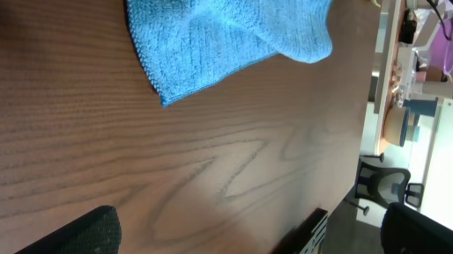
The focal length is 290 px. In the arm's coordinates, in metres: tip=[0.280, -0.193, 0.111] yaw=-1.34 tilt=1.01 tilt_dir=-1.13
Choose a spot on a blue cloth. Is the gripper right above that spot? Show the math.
Blue cloth: pixel (224, 11)
Where the gripper would land: (58, 142)
Error right in the image ~ 0.146 m
Error up in the image ~ 0.078 m
Image right, in the arm's axes = (cos(yaw), sin(yaw)) = (cos(-1.34), sin(-1.34)) = (0.229, -0.973)
Image up, in the arm's axes = (-sin(yaw), cos(yaw)) = (0.973, 0.229)
Move = error right * image right + error up * image up = 0.146 * (0.229, -0.973) + 0.078 * (0.973, 0.229) = (0.109, -0.124) m
New position = tip + move = (0.280, -0.193) + (0.109, -0.124) = (0.389, -0.317) m
Distance to move = sqrt(0.109**2 + (-0.124)**2) = 0.165 m
Lined up (within 0.02 m)? 0.165 >= 0.02, so no
